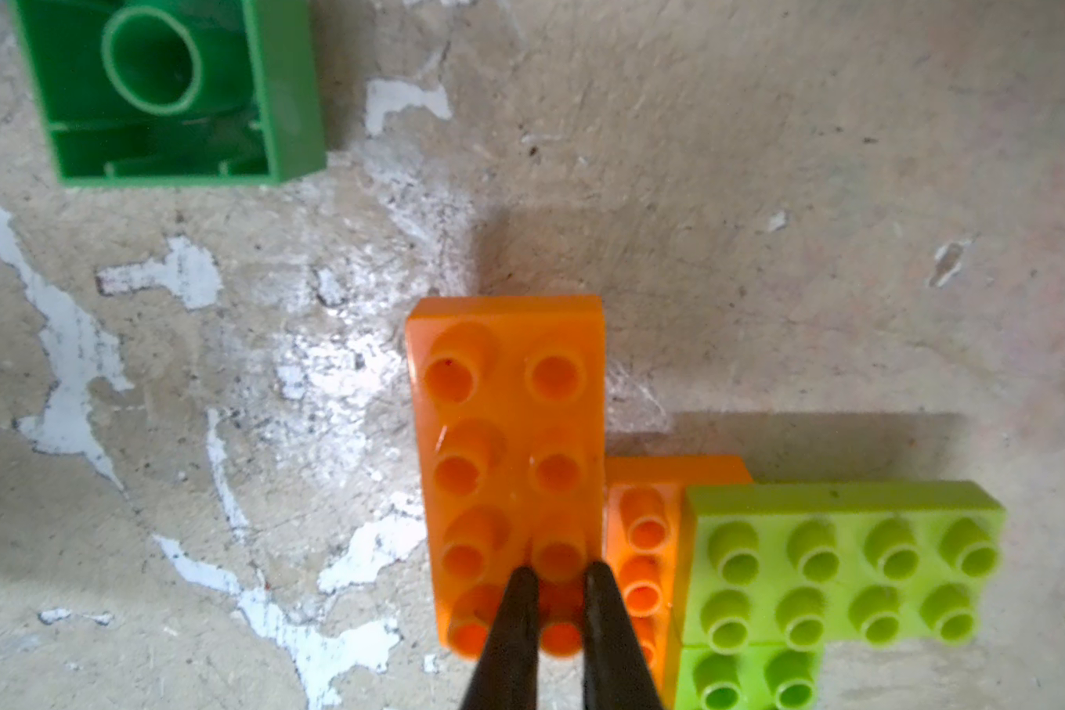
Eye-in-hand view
Determine the physical width of the lime green brick located at (x=848, y=561). (in centimetres) Roughly is fine. Answer: 3
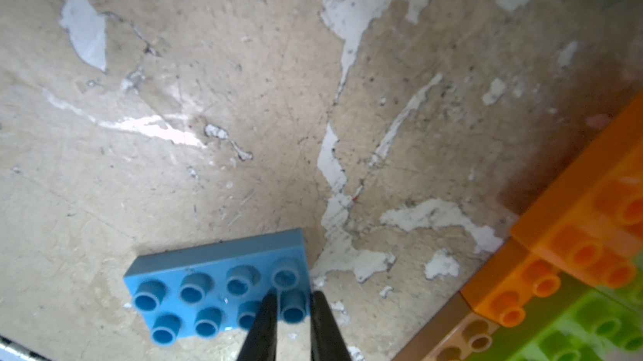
Determine the physical width of the blue lego brick located at (x=199, y=289). (in centimetres) Roughly is fine. Answer: 3
